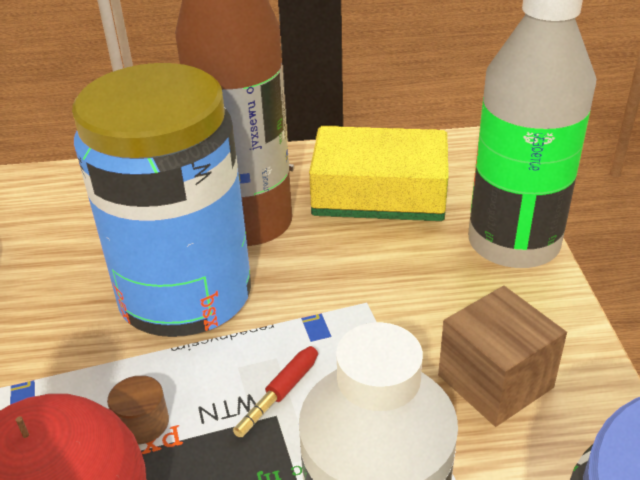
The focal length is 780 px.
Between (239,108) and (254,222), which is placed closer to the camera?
(239,108)

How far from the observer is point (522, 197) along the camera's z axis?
457 millimetres

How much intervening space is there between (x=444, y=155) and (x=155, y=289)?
216 millimetres

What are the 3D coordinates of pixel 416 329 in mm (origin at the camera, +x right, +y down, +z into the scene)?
(56, 52, 452)

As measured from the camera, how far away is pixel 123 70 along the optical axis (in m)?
0.415

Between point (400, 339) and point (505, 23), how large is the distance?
2.598m

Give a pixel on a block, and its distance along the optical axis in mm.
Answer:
(500, 354), 378 mm

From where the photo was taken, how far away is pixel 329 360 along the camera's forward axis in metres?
0.435

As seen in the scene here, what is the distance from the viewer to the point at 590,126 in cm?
214.9

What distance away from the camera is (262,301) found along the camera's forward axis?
474 mm

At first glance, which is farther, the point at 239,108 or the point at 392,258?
the point at 392,258

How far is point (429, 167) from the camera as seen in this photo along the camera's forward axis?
51.3 centimetres

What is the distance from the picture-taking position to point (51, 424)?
315 mm

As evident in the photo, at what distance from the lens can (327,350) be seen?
441 mm

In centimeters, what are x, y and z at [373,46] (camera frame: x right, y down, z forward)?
(17.6, -63.6, 257.7)

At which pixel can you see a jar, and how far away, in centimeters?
(165, 196), 38.5 centimeters

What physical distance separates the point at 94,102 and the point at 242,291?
13.7 cm

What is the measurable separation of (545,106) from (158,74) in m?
0.206

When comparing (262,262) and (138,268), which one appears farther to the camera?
(262,262)
